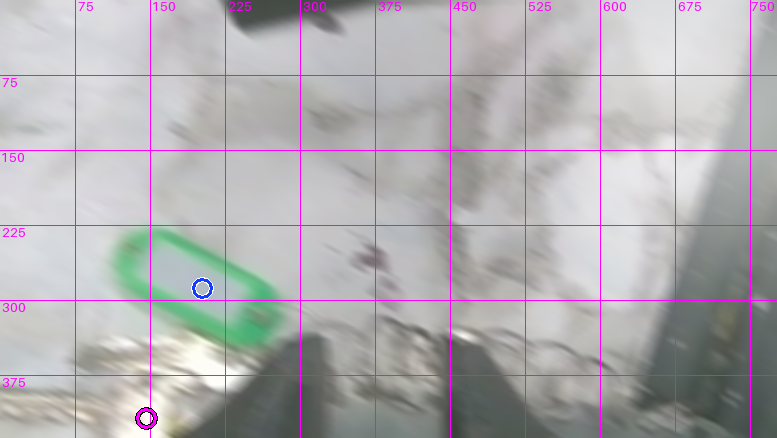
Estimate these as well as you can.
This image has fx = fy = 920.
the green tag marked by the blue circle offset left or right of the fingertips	Left by 0.056 m
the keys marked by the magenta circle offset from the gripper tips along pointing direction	0.041 m
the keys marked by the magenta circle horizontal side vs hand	Left
